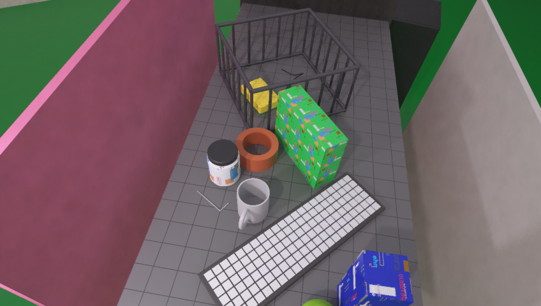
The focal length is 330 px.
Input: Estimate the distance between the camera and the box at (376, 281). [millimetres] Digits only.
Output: 495
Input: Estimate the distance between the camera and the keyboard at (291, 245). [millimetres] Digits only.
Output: 710
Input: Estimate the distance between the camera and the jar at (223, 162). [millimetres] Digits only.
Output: 735
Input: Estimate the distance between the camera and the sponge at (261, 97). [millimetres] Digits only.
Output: 967
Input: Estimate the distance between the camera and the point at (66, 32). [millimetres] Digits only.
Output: 2412
